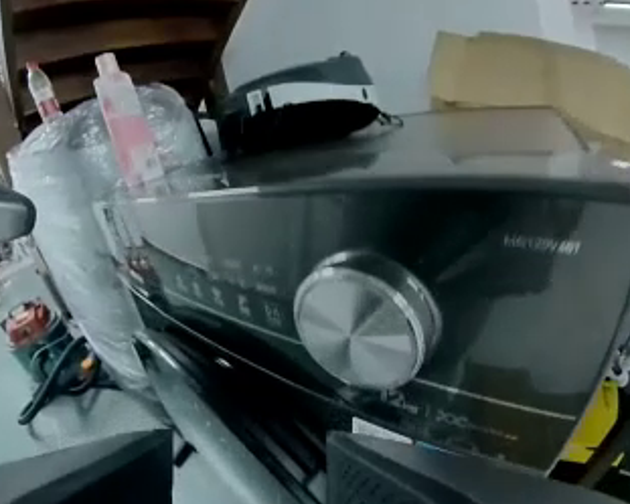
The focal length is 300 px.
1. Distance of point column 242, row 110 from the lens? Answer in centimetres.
approx. 119.1 centimetres
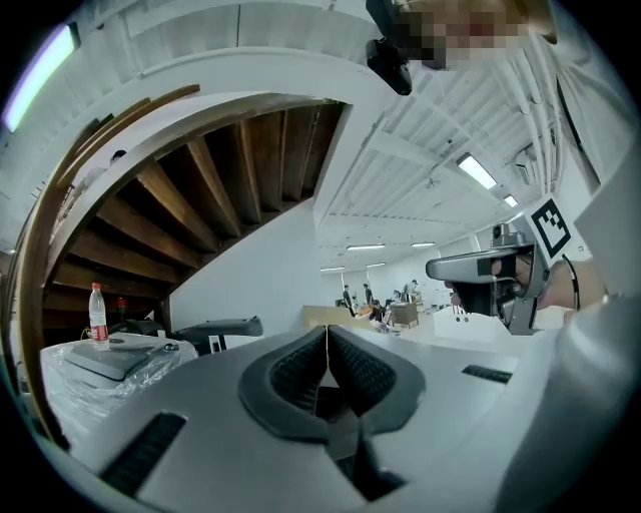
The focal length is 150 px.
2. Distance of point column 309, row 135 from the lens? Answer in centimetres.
approx. 95.0 centimetres
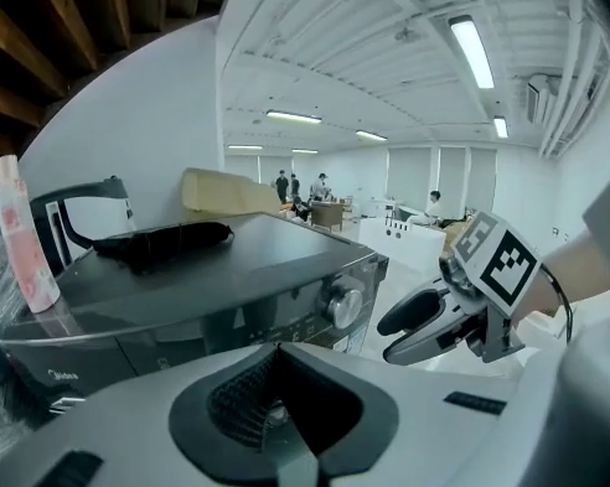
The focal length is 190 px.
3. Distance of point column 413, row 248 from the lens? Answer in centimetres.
approx. 288.9 centimetres
